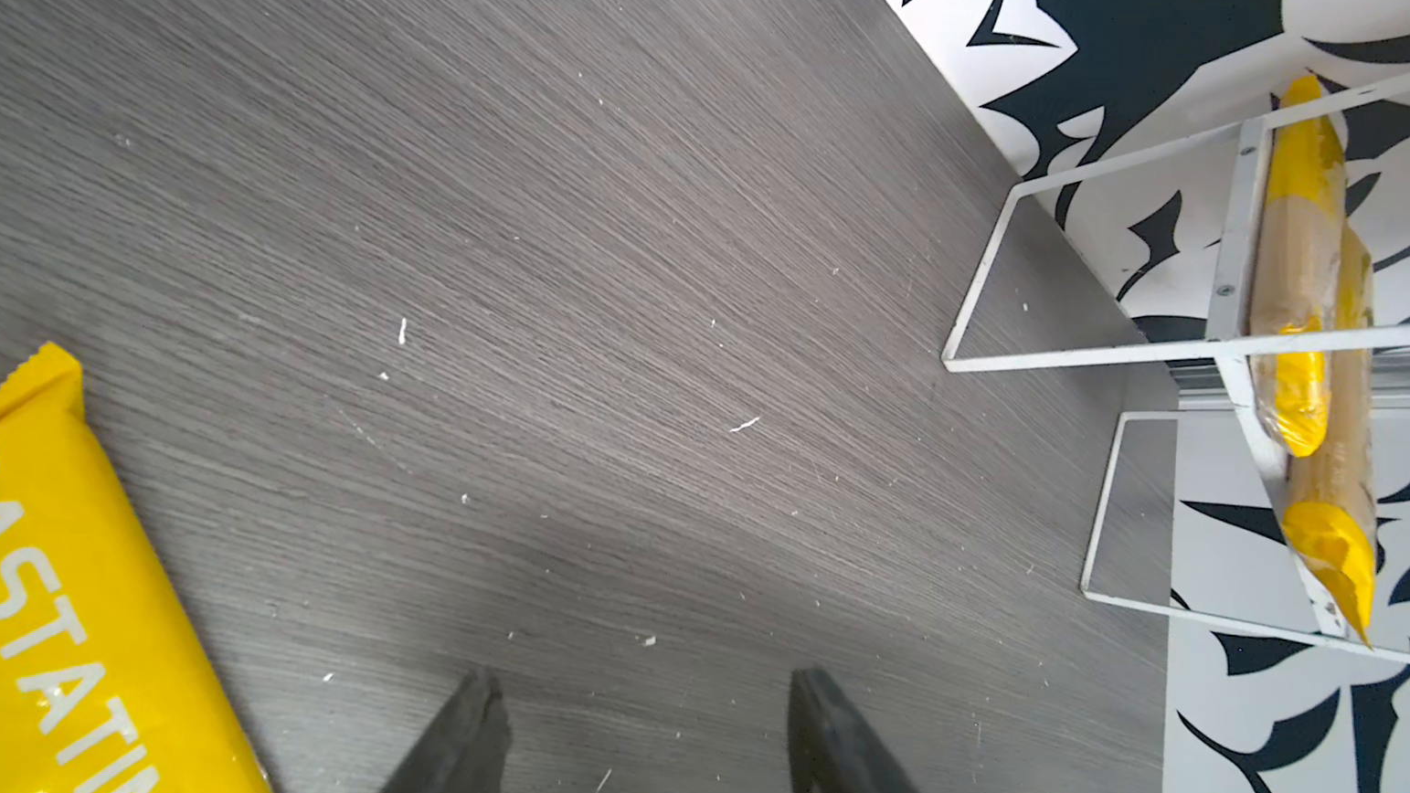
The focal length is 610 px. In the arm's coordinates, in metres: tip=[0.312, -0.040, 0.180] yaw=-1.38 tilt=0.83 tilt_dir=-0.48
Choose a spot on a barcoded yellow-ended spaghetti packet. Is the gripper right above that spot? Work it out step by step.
Barcoded yellow-ended spaghetti packet: pixel (2, 765)
Going straight down, the gripper lands at: (385, 565)
Offset right in the image ≈ -0.094 m
Offset up in the image ≈ -0.033 m
Image right, in the arm's axes = (cos(yaw), sin(yaw)) = (cos(-1.38), sin(-1.38)) = (0.190, -0.982)
Image up, in the arm's axes = (-sin(yaw), cos(yaw)) = (0.982, 0.190)
Move = offset right × image right + offset up × image up = -0.094 × (0.190, -0.982) + (-0.033) × (0.982, 0.190) = (-0.050, 0.086) m
New position = tip + move = (0.312, -0.040) + (-0.050, 0.086) = (0.262, 0.046) m
Length of the move = √((-0.050)² + 0.086²) = 0.099 m
Lined up (within 0.02 m)? 0.099 ≥ 0.02, so no
